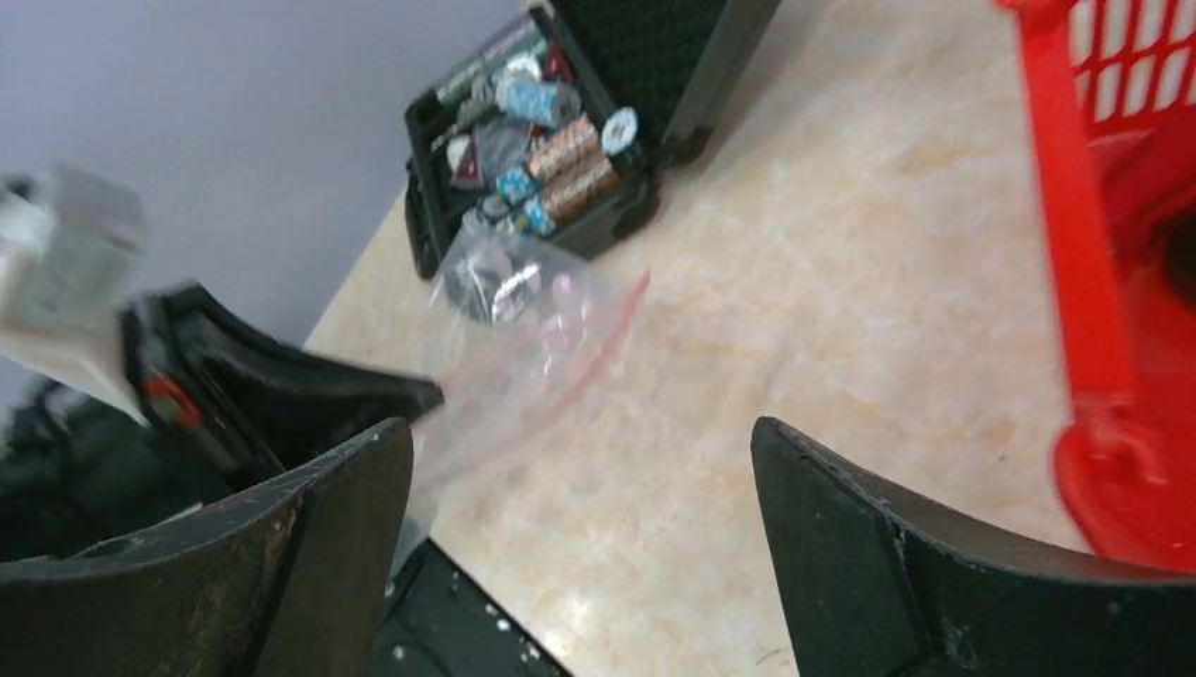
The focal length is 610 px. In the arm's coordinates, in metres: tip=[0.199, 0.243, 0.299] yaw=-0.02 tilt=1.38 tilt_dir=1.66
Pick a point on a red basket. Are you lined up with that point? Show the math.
Red basket: pixel (1136, 430)
Where the gripper would land if lowered straight down: (813, 567)
Gap right in the image ≈ 0.117 m
Gap up in the image ≈ -0.005 m, ignoring height (the point only appears above the landing spot because of the viewpoint)
Image right, in the arm's axes = (cos(yaw), sin(yaw)) = (cos(-0.02), sin(-0.02)) = (1.000, -0.020)
Image up, in the arm's axes = (-sin(yaw), cos(yaw)) = (0.020, 1.000)
Move = gap right * image right + gap up * image up = 0.117 * (1.000, -0.020) + (-0.005) * (0.020, 1.000) = (0.117, -0.007) m
New position = tip + move = (0.199, 0.243) + (0.117, -0.007) = (0.316, 0.236) m
Distance to move = sqrt(0.117^2 + (-0.007)^2) = 0.117 m
Lined up (within 0.02 m)? 0.117 >= 0.02, so no
